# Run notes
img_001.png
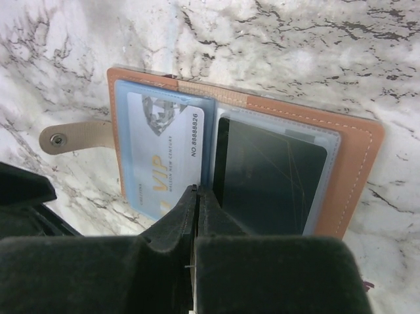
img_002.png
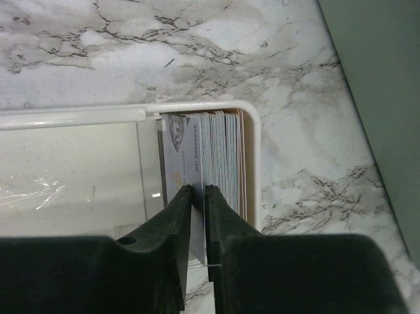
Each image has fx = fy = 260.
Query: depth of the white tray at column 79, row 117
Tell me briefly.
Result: About 17.1 centimetres.
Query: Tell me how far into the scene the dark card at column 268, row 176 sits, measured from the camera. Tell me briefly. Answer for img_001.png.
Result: Roughly 12.4 centimetres.
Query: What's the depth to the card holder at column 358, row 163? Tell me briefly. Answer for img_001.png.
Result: 10.5 centimetres.
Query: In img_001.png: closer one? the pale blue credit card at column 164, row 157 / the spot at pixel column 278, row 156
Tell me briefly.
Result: The spot at pixel column 278, row 156, I think.
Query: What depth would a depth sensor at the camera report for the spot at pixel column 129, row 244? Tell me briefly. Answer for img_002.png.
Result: Somewhere near 7.0 centimetres.
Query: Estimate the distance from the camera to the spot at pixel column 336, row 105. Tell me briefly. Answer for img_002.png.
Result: 25.1 centimetres, roughly.
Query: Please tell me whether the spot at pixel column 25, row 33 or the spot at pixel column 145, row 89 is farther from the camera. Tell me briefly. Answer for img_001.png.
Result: Farther: the spot at pixel column 25, row 33
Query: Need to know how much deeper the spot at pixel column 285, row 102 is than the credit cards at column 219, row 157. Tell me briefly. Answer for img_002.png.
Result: Roughly 8.0 centimetres.
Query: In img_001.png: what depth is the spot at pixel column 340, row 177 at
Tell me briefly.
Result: Around 11.0 centimetres.
